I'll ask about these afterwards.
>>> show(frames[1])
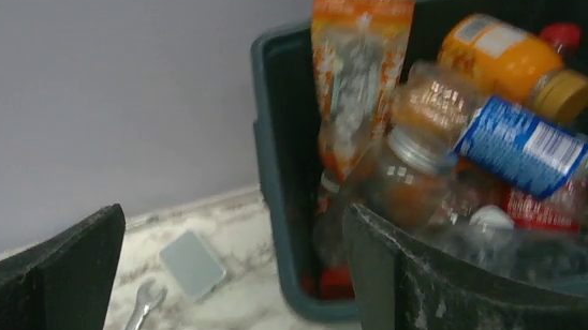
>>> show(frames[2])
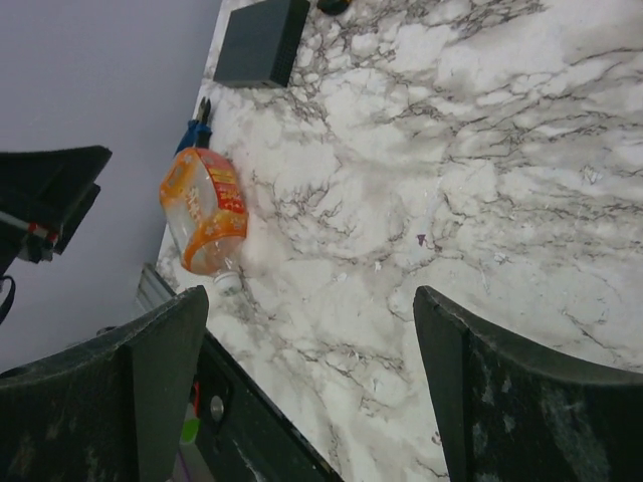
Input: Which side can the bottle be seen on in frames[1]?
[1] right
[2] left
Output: [1]
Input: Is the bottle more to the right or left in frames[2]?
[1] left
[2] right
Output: [1]
